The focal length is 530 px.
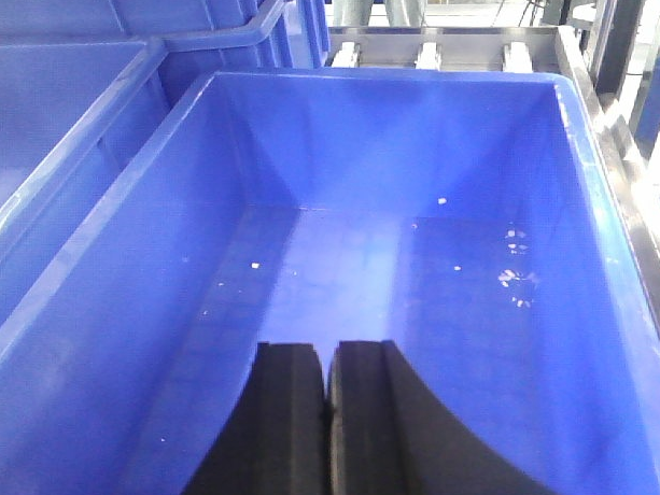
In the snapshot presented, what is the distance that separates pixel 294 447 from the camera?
0.08 metres

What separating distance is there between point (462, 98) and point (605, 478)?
33.7 centimetres

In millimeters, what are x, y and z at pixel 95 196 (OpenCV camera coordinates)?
(-194, -42, 443)

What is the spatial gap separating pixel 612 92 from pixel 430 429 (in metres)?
0.88

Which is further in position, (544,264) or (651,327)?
(544,264)

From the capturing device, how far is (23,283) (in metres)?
0.37

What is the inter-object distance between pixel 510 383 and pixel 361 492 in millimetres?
407

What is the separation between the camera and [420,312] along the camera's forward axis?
0.50 meters

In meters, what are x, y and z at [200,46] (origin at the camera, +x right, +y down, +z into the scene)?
(-0.129, -0.201, 0.532)

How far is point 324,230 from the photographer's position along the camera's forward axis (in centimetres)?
59.2

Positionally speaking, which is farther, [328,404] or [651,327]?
[651,327]

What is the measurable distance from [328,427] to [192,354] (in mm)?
418

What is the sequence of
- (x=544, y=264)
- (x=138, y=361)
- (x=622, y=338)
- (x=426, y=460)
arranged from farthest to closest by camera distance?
1. (x=544, y=264)
2. (x=138, y=361)
3. (x=622, y=338)
4. (x=426, y=460)

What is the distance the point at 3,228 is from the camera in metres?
0.34

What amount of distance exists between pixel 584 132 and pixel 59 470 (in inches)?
17.09

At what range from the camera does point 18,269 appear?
366 mm

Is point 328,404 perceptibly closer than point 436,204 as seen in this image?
Yes

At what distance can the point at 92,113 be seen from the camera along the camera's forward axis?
43.8 cm

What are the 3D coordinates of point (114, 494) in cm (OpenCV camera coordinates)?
(-15.7, 18.0, 39.5)

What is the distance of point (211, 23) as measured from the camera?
0.53 metres

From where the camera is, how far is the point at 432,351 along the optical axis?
473mm

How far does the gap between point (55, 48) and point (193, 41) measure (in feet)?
0.47

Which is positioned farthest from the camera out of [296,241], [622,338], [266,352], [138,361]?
[296,241]
